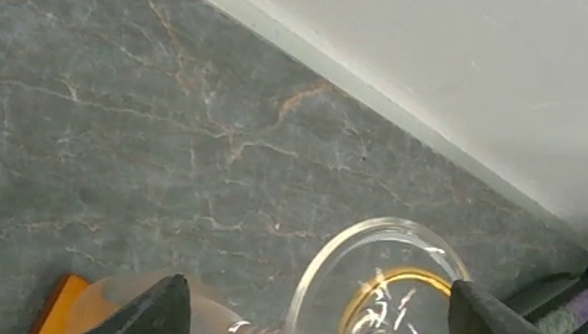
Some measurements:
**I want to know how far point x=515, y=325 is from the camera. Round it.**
10 centimetres

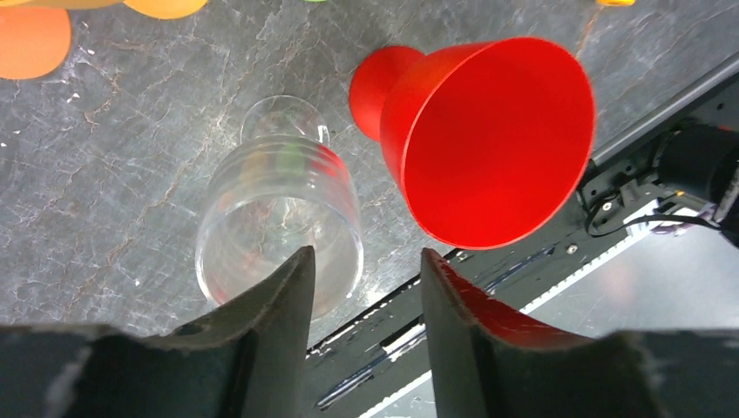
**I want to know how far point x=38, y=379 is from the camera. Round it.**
3 centimetres

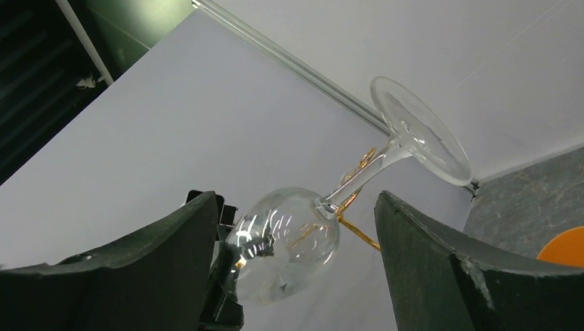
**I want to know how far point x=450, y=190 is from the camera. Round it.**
90 centimetres

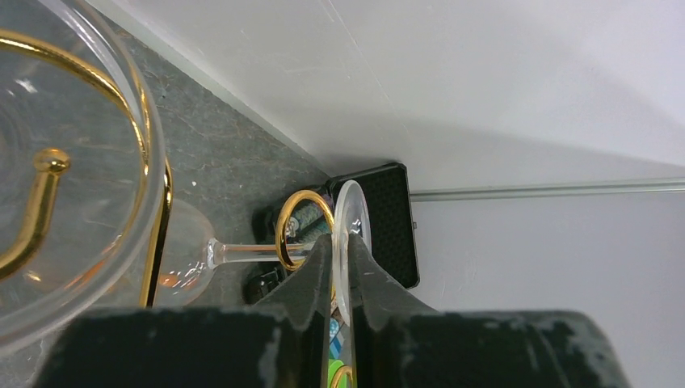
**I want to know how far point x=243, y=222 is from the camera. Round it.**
60 centimetres

